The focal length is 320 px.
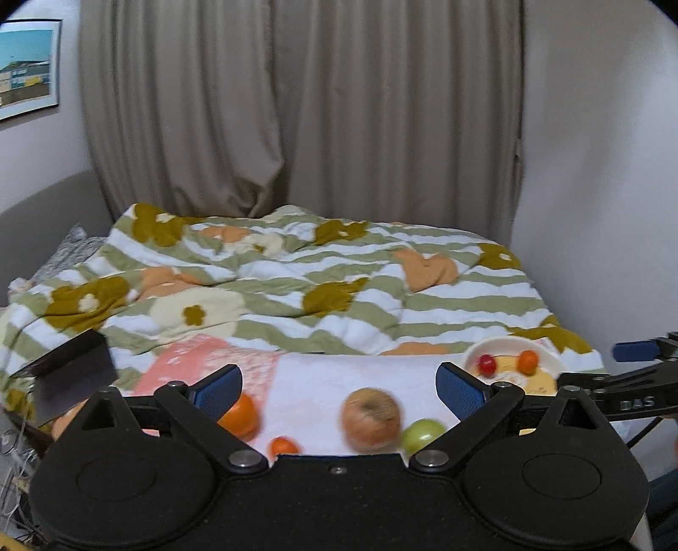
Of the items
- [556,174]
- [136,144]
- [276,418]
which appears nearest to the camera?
[276,418]

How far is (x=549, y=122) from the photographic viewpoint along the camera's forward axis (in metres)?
0.896

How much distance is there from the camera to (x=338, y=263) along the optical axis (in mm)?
1051

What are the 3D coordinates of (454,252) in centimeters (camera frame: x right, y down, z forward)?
(42.4, -15.6, 110.8)

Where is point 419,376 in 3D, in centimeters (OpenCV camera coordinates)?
(11.6, 11.6, 43.4)

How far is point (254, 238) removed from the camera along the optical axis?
115.3cm

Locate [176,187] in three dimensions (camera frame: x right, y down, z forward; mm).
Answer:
(-772, -510, 1305)

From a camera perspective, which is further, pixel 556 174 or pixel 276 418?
pixel 556 174

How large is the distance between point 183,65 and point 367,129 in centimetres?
89.7

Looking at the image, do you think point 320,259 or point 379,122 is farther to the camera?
point 379,122

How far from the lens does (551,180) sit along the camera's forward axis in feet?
3.176

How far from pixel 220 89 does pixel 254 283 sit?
0.873m

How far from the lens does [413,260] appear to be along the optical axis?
3.329 ft

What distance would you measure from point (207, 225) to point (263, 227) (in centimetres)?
23.4

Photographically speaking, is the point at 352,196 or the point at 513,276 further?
the point at 352,196

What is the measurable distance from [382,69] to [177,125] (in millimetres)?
937

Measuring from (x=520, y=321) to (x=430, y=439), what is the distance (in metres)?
0.664

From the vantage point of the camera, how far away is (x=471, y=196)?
1.424m

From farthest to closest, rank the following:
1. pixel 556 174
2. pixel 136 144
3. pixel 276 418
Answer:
pixel 136 144, pixel 556 174, pixel 276 418

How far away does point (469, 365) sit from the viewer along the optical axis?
417 millimetres

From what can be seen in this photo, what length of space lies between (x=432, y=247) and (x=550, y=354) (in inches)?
31.91

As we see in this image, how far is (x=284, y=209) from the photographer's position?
1.393 meters

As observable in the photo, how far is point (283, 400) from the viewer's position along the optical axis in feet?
1.307
